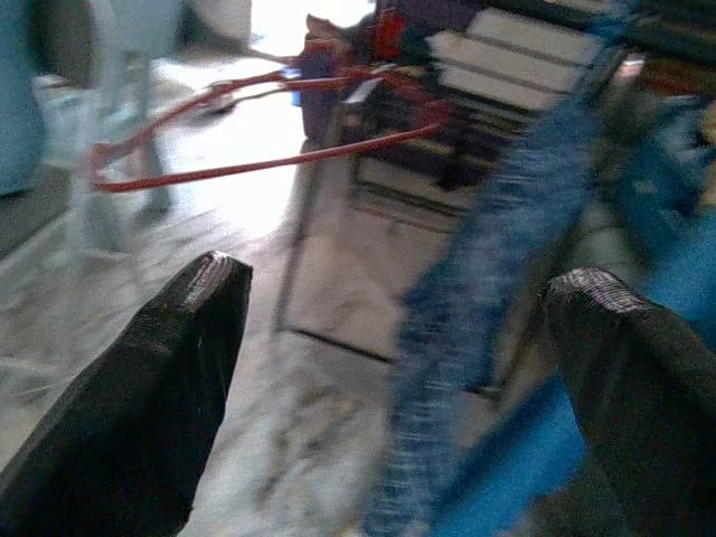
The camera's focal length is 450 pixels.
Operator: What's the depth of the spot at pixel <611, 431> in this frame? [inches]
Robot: 3 in
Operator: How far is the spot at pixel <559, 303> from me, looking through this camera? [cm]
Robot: 10 cm
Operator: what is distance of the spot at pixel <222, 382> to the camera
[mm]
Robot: 82 mm
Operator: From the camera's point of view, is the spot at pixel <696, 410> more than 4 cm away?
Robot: Yep
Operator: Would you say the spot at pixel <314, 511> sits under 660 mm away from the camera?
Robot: Nope
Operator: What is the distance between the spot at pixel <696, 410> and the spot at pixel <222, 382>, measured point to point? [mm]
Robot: 72 mm
